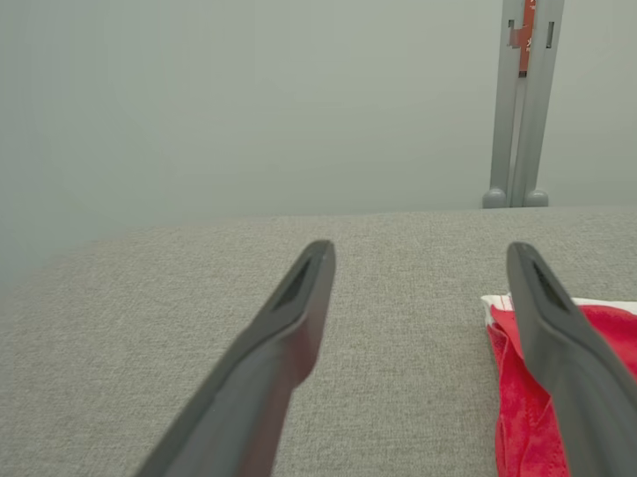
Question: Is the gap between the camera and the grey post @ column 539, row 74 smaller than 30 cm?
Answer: no

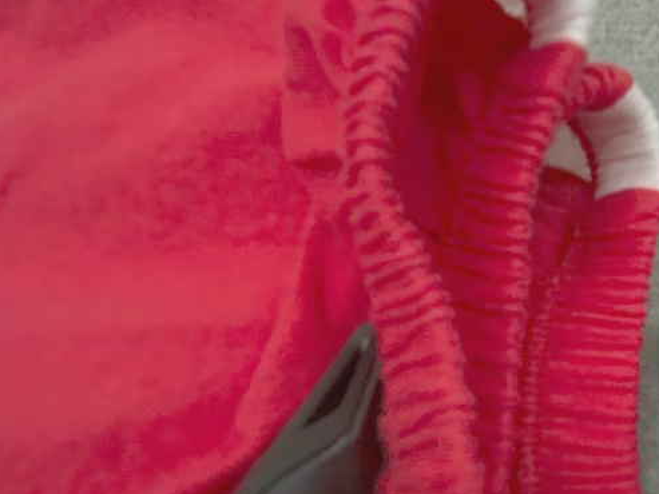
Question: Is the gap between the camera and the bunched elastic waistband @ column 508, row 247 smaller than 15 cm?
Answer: yes

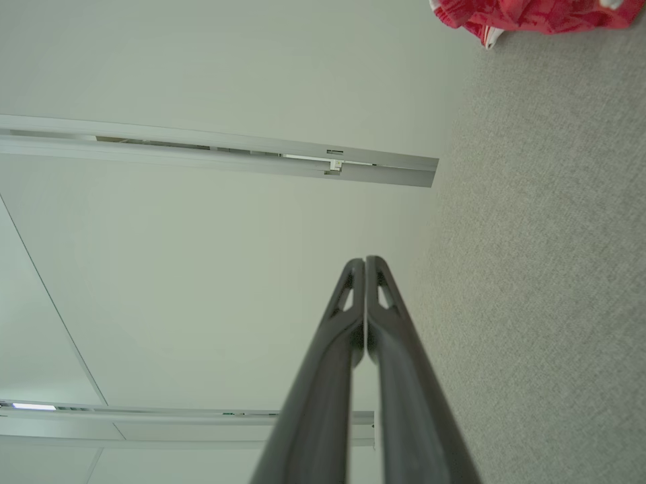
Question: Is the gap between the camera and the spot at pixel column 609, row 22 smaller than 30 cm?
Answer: yes

